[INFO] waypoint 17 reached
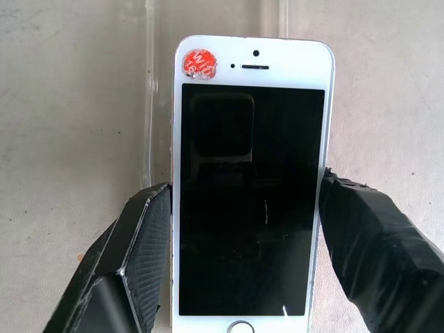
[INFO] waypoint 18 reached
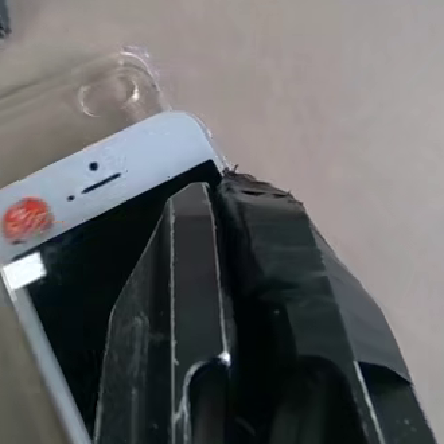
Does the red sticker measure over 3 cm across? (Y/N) N
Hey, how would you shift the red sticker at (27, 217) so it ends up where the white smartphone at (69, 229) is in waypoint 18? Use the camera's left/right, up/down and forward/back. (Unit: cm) right 1.0 cm, down 0.3 cm, back 0.0 cm
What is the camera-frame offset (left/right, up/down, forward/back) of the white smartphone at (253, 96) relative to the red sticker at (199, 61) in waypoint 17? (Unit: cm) right 1.9 cm, down 1.2 cm, forward 0.2 cm
